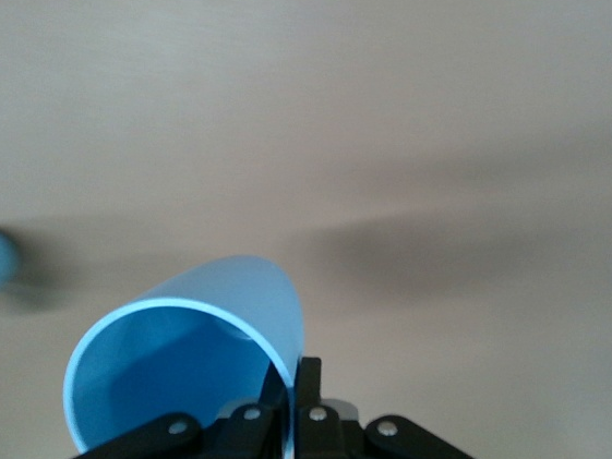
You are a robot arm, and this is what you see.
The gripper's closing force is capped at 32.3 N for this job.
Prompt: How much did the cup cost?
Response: Can't tell from the photo.

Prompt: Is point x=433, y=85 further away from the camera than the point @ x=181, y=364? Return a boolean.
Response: True

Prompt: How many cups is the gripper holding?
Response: Just one.

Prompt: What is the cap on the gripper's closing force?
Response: The closing force is capped at 32.3 N.

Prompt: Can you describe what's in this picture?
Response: A black gripper is holding a blue cup by its rim above a plain pale surface, with soft shadows and part of another blue object at the left edge.

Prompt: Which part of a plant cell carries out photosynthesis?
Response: The chloroplast.

